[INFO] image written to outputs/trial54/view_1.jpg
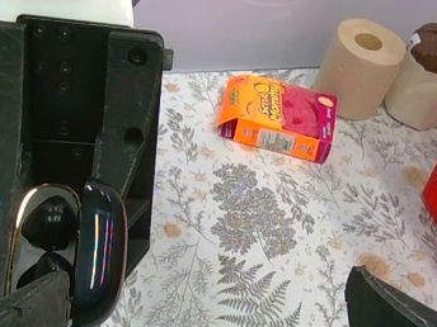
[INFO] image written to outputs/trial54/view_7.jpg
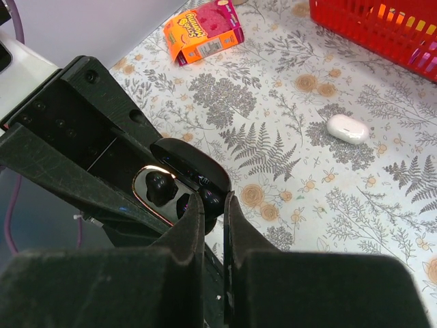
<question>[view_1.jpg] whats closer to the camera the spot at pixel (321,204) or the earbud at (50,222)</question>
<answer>The earbud at (50,222)</answer>
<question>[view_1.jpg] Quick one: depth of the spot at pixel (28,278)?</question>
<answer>Roughly 169 millimetres</answer>
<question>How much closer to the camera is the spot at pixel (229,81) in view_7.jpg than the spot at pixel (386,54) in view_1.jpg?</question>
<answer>170 millimetres</answer>
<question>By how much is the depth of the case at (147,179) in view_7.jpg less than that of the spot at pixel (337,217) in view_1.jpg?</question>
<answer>496 millimetres</answer>
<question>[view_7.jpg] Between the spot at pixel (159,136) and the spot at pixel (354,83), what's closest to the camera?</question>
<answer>The spot at pixel (159,136)</answer>
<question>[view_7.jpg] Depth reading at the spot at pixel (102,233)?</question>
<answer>Roughly 514 millimetres</answer>
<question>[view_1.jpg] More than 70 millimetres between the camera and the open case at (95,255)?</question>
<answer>Yes</answer>
